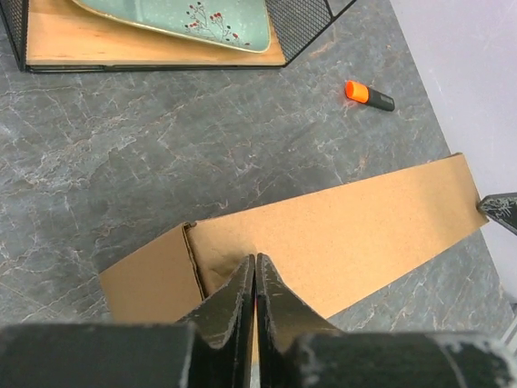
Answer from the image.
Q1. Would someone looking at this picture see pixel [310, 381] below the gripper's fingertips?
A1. Yes.

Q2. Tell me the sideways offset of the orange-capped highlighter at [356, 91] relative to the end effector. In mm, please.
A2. Right by 146 mm.

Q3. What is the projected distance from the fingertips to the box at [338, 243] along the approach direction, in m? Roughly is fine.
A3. 0.03 m.

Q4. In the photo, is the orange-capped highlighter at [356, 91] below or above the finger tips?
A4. Above.

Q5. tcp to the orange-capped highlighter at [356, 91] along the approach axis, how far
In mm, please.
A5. 390 mm.

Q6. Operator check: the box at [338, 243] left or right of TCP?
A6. Right.

